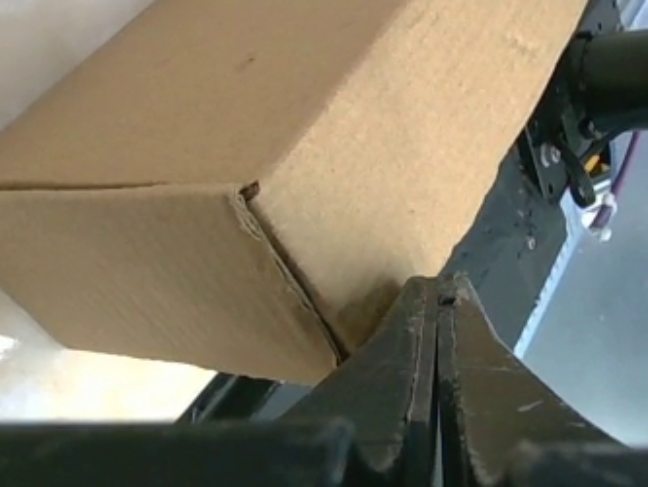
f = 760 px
1. What is the distance between the camera and the spot at (594, 32)? [inches]
19.0 inches.
2. In this image, which is closer: the spot at (384, 30) or the spot at (423, 347)?
The nearer one is the spot at (423, 347).
3. Which is the more distant of the spot at (100, 30) and the spot at (495, 158)?
The spot at (100, 30) is further away.
4. Next, the distance between the spot at (643, 149) and the spot at (384, 30). [inches]
Around 20.8 inches.
5. Is the spot at (617, 39) nearer to the point the photo was taken from than the spot at (643, 149)?
Yes
